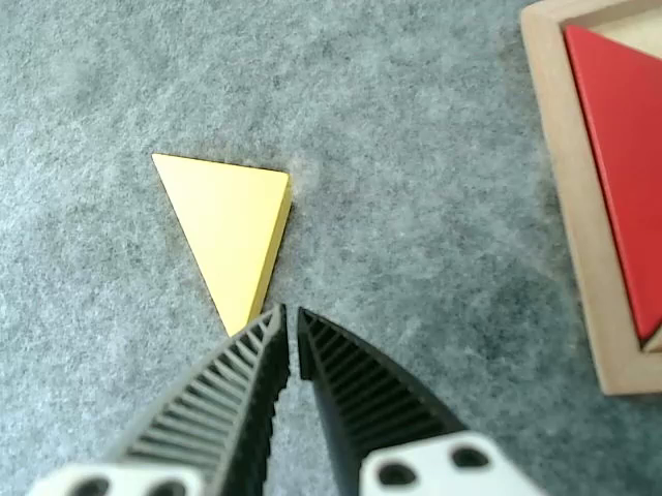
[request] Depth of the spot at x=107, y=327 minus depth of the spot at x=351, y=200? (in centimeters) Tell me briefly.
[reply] 3.2 cm.
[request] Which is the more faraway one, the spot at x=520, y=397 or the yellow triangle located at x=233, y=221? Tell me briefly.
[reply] The yellow triangle located at x=233, y=221 is deeper.
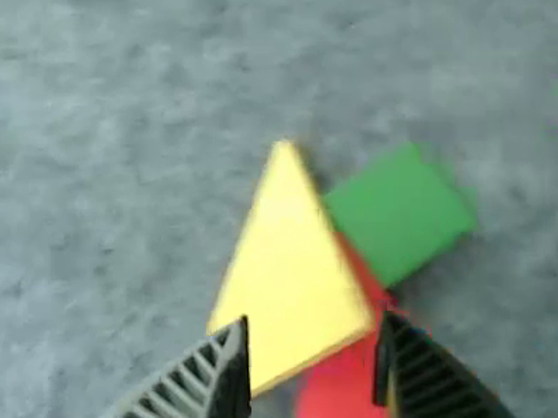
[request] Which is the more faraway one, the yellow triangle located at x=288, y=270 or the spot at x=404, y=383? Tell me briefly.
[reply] The yellow triangle located at x=288, y=270 is deeper.
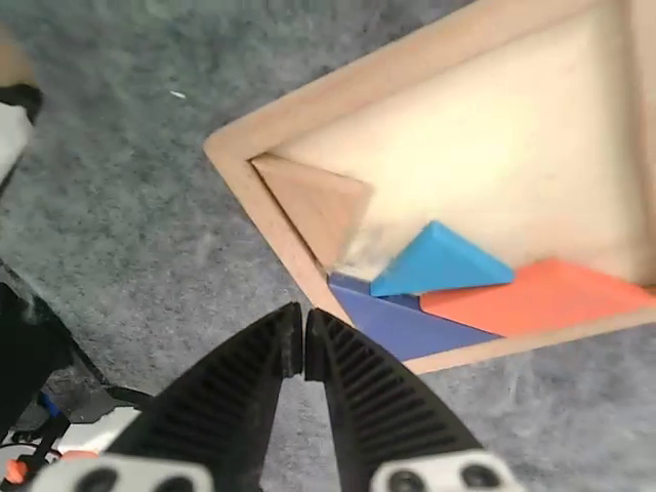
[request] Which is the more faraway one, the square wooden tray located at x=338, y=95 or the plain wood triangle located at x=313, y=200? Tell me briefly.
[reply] The plain wood triangle is deeper.
